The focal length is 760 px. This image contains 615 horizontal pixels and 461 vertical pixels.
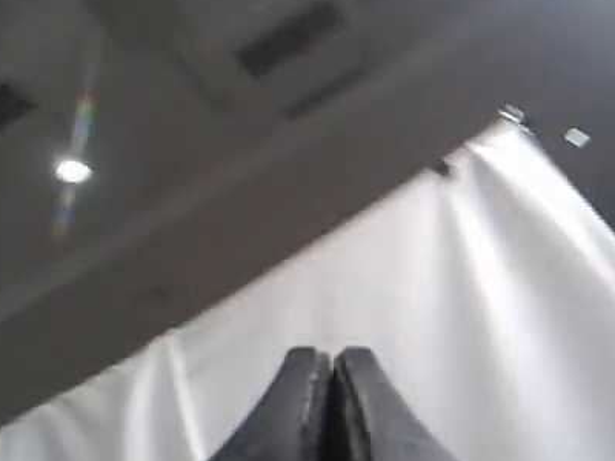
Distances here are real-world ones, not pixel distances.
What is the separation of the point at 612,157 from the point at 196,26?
1.45 meters

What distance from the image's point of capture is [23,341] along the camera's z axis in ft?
9.09

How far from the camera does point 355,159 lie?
2.71 meters

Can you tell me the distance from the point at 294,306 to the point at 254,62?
205.3 cm

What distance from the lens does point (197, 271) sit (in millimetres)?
2733

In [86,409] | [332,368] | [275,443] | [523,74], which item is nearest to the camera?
[275,443]

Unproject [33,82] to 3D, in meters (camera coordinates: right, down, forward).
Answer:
(-0.926, -0.501, 2.589)

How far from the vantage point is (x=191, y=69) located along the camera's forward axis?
8.990 feet

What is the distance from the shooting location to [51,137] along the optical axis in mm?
2746

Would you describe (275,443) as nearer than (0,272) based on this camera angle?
Yes

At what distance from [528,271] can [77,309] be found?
229.7 cm

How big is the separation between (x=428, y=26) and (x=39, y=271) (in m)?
1.74

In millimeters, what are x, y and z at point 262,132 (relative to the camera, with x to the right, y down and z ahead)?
(-177, -383, 2965)

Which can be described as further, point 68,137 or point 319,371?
point 68,137

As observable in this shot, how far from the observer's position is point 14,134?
2696 mm

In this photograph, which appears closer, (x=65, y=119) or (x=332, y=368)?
(x=332, y=368)

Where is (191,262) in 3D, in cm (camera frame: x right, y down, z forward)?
(-42.2, 11.5, 276.1)

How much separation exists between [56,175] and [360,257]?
7.285 feet

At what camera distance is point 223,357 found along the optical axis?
88.6 centimetres

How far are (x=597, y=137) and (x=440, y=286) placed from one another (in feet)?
5.03

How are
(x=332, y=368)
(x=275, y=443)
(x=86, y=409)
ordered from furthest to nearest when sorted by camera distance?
(x=86, y=409)
(x=332, y=368)
(x=275, y=443)

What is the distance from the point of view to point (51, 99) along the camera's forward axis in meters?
2.65

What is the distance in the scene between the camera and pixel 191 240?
9.214ft
